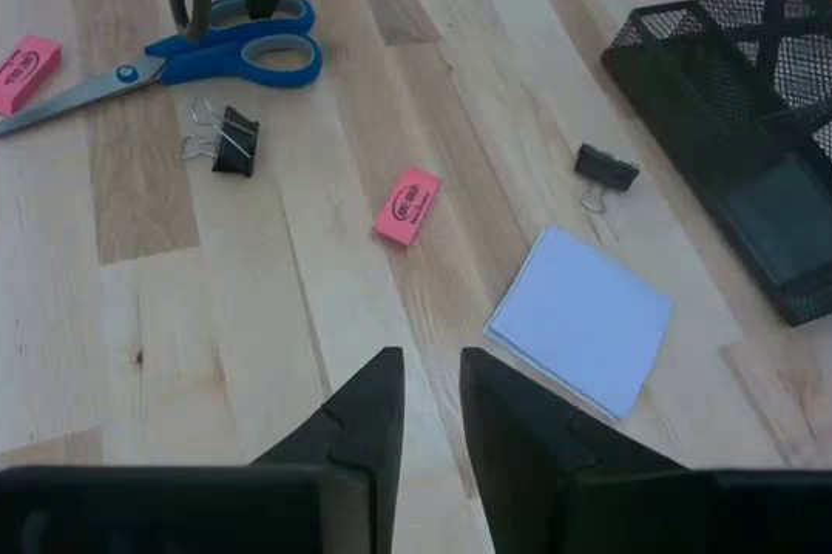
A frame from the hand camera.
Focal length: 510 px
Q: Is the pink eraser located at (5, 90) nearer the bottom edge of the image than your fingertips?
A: no
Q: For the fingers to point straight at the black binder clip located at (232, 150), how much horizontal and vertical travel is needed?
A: 88 mm left and 27 mm up
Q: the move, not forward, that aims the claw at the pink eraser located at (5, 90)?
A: 206 mm left and 56 mm up
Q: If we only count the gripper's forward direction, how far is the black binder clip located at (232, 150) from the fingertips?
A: 165 mm
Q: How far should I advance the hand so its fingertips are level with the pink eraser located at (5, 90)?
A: 177 mm
